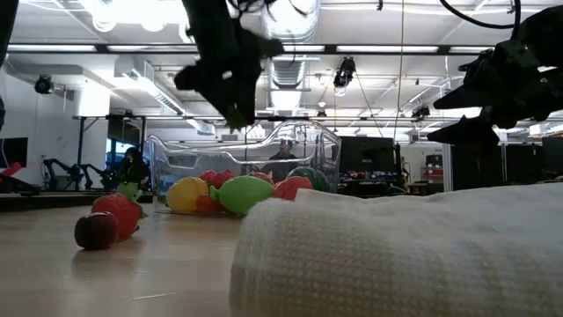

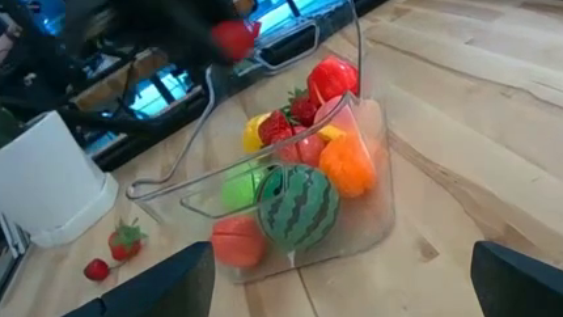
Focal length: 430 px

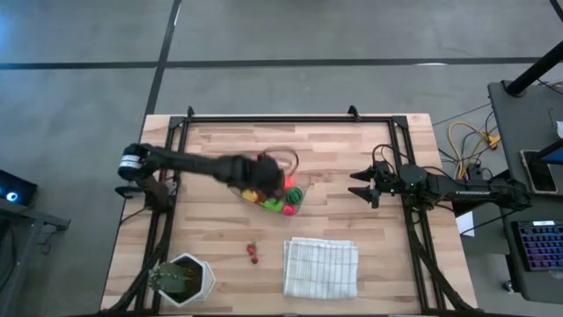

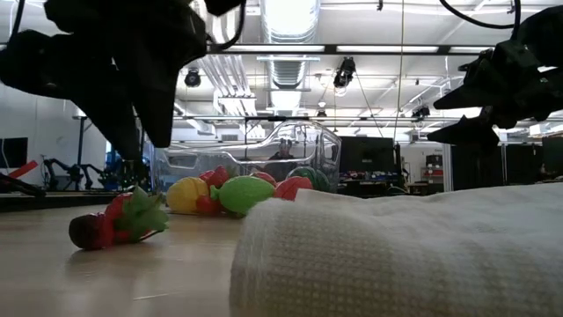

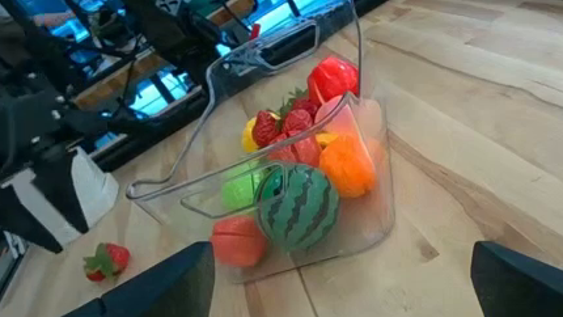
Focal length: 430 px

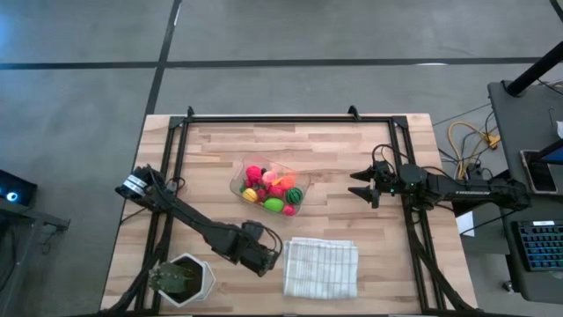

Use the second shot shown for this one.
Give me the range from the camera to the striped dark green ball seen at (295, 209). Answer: 0.287 m
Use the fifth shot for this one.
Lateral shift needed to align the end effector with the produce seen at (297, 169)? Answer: Left by 0.023 m
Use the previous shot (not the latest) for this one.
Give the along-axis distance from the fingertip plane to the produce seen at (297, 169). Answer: 0.189 m
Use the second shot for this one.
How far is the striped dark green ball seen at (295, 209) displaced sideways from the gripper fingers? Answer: Left by 0.025 m
